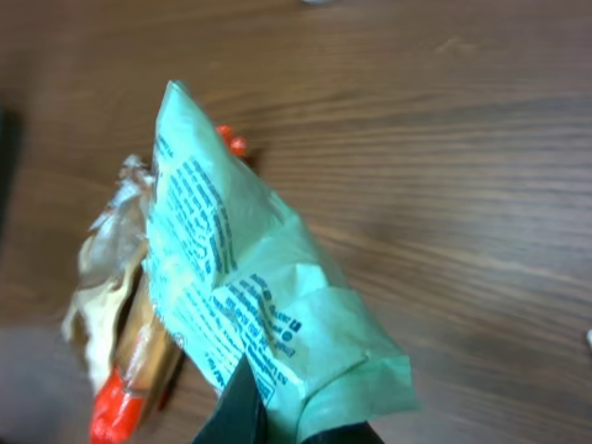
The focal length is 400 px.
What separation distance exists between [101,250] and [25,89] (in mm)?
380

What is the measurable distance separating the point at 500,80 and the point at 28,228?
1.990 ft

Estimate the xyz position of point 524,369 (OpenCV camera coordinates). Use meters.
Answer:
(0.148, 0.096, 0.261)

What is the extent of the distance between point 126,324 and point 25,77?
0.505 meters

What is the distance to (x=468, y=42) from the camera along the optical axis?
12.25 inches

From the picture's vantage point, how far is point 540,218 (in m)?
0.270

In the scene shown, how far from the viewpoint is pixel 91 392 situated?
6.9cm

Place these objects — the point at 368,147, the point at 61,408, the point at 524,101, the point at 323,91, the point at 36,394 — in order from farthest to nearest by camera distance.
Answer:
the point at 36,394 > the point at 323,91 > the point at 368,147 > the point at 524,101 > the point at 61,408

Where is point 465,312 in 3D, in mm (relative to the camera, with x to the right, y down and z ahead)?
(119, 64, 283)

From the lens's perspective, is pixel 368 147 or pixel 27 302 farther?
pixel 27 302

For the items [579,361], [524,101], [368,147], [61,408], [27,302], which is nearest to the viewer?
[61,408]

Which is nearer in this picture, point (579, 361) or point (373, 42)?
point (579, 361)

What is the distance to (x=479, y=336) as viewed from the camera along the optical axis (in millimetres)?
277

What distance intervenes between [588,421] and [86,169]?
1.833 ft

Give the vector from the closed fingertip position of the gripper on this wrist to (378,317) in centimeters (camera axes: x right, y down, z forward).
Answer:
(6.6, 3.9, 21.6)

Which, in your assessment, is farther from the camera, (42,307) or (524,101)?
(42,307)

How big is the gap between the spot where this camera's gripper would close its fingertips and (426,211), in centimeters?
23.9

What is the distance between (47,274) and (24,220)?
0.109 metres

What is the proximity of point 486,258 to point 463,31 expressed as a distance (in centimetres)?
17.8

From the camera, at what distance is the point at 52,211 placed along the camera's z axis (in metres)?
0.540

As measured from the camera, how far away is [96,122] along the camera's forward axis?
521mm

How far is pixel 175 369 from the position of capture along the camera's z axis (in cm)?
39.4

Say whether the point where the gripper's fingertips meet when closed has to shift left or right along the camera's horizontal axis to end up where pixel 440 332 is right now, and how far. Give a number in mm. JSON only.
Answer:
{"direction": "right", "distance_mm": 106}

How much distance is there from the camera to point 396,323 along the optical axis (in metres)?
0.303

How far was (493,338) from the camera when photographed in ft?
0.894

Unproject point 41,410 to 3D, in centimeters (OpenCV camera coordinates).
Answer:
(-31.7, 23.4, 48.7)

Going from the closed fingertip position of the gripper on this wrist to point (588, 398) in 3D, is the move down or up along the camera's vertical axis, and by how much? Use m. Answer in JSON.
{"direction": "down", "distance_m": 0.073}
